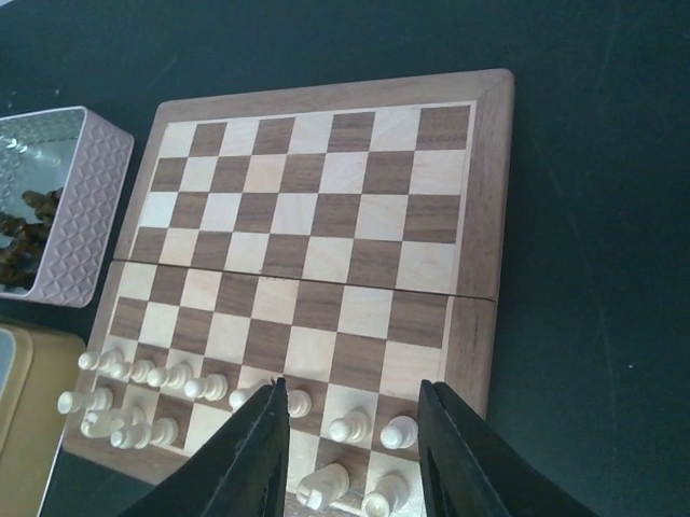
I'm trying to figure out if the surface at (299, 78) or the surface at (560, 346) is closer to the camera. Which? Use a full sentence.
Of the surface at (560, 346) and the surface at (299, 78), the one nearer the lens is the surface at (560, 346).
Distance from the surface at (468, 84) to the surface at (110, 453)? Use a full sentence.
Going straight from the surface at (110, 453) to the surface at (468, 84) covers 34.2 centimeters.
So which is further, the surface at (597, 347) or the surface at (111, 155)? Use a full sentence.
Of the pair the surface at (597, 347) and the surface at (111, 155), the one farther out is the surface at (111, 155).
What depth does the camera see the surface at (468, 84) at? Use a full sentence.
The camera sees the surface at (468, 84) at a depth of 26.0 centimeters.
I need to know which of the surface at (590, 149) and the surface at (110, 453) is farther from the camera. Use a full sentence.
Of the two, the surface at (590, 149) and the surface at (110, 453), the farther is the surface at (110, 453).
